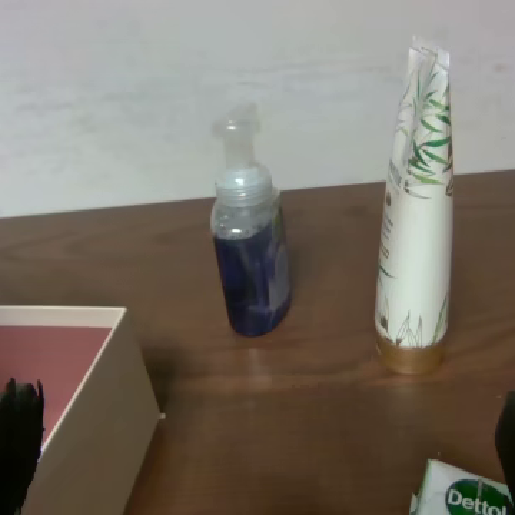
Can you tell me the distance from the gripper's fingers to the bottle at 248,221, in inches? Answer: 9.4
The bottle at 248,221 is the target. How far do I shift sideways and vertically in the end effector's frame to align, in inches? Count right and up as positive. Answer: -0.6, -1.7
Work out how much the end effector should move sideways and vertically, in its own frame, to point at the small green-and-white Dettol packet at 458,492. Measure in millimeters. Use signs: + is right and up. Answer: 89, -120
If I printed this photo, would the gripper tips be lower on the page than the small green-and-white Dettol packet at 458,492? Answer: no
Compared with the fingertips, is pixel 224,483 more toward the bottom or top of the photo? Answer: bottom
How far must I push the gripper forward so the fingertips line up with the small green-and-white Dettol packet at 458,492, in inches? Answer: 3.1
